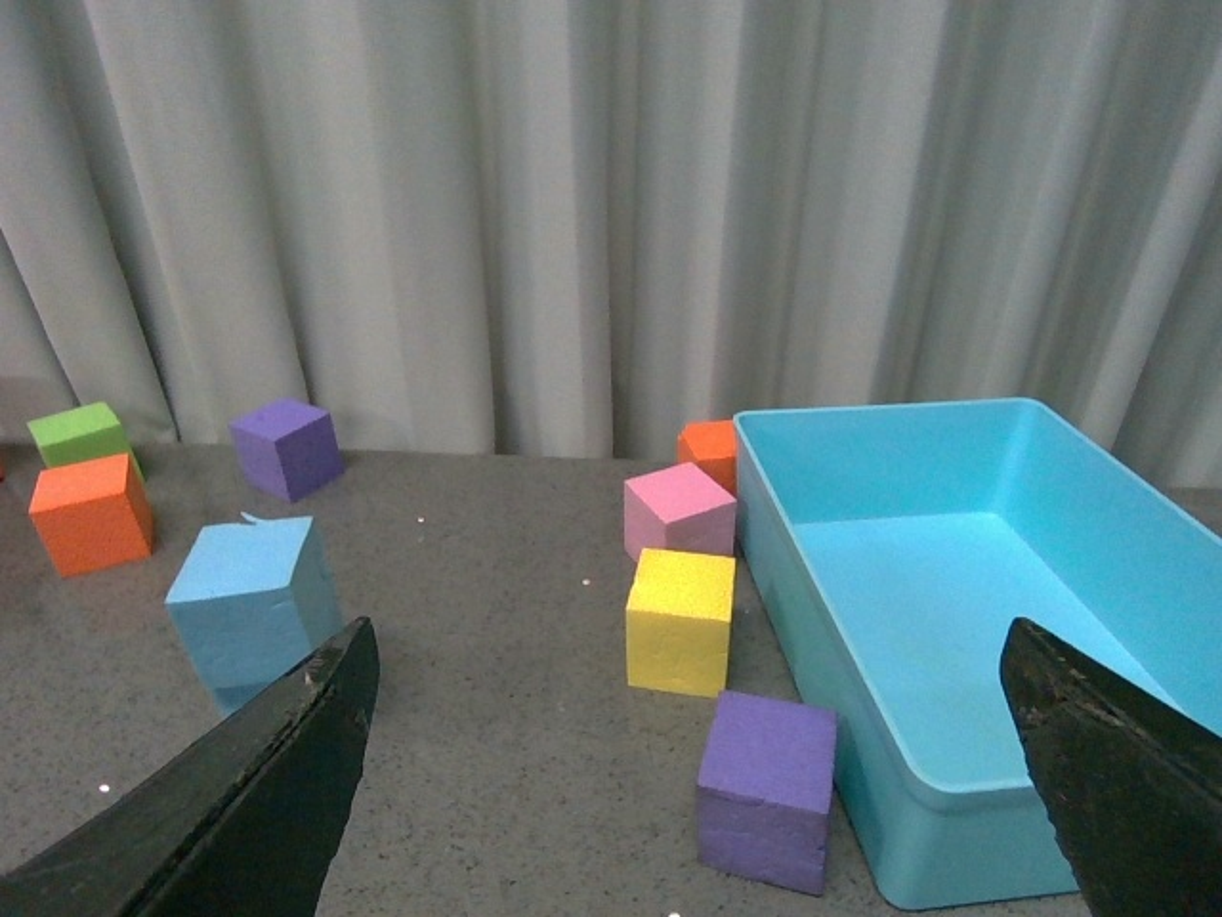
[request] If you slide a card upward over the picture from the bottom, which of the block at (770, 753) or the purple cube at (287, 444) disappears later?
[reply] The purple cube
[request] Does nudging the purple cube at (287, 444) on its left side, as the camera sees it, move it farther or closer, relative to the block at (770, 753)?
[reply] Closer
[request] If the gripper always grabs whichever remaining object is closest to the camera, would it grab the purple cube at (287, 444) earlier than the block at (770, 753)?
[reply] No
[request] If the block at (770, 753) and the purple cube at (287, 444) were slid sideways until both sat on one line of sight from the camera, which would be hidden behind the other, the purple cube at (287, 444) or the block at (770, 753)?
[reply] The purple cube
